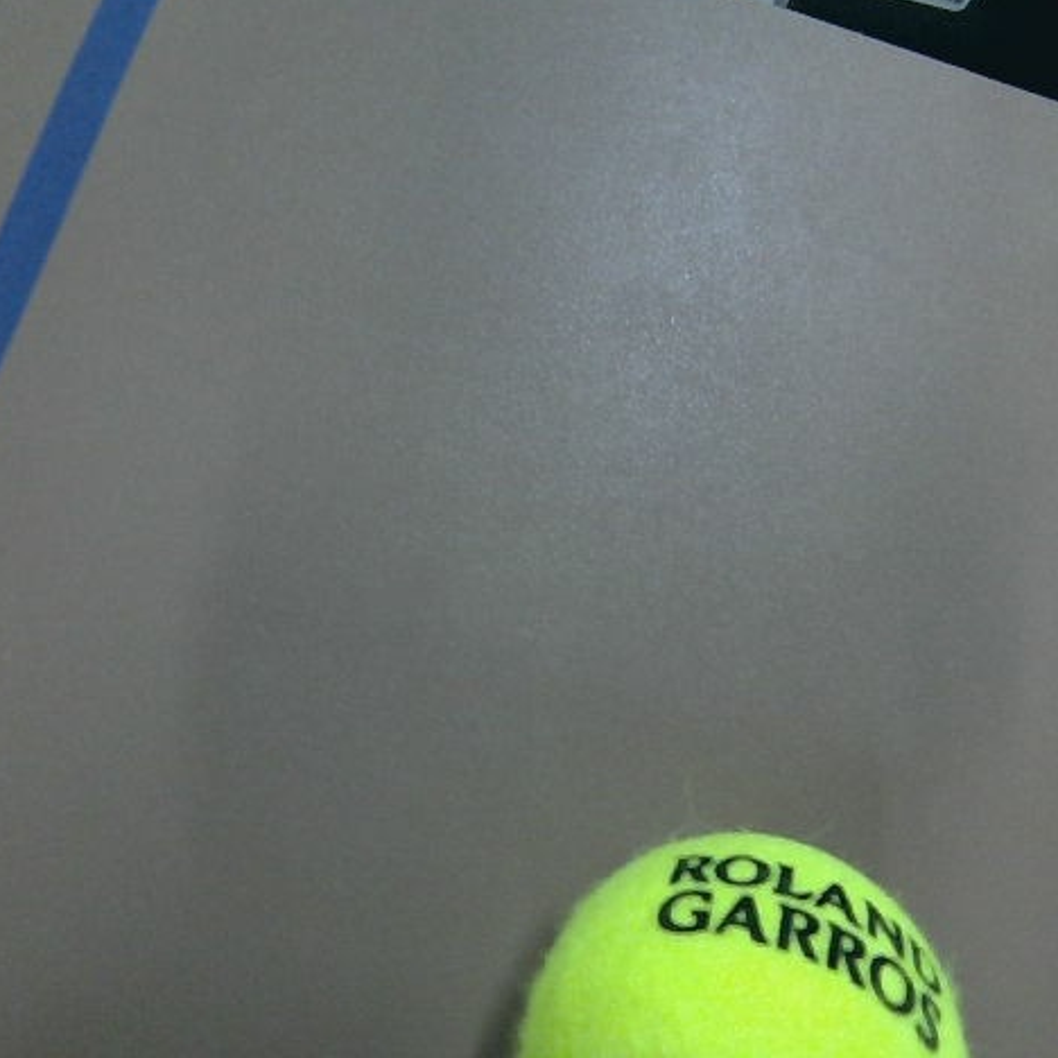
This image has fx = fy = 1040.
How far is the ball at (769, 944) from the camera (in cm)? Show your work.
Physical size ~ 5.8 cm
Endpoints: (552, 944), (930, 944)
Apparent size = 930 - 552 = 378 px
Depth = focal length * physical size / apparent size = 1040 * 5.8 / 378 = 16.0 cm
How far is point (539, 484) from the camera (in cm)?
21.0
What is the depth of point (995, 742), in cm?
21.6
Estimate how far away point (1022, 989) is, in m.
0.21
